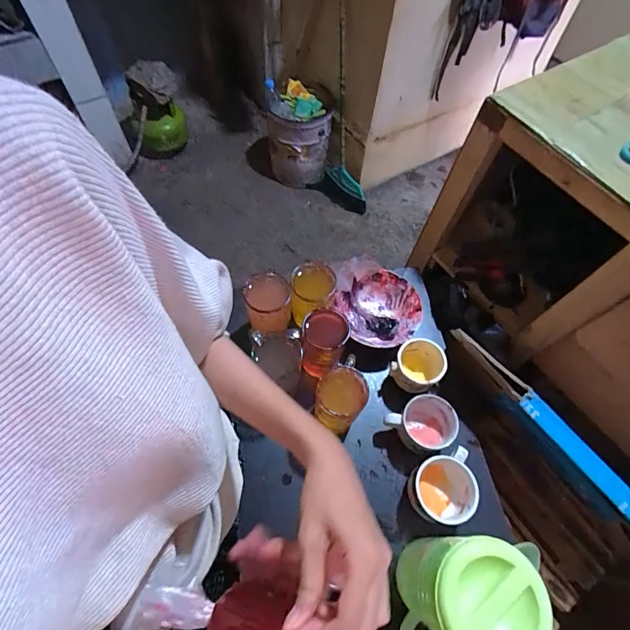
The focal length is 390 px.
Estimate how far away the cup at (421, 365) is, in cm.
65.2
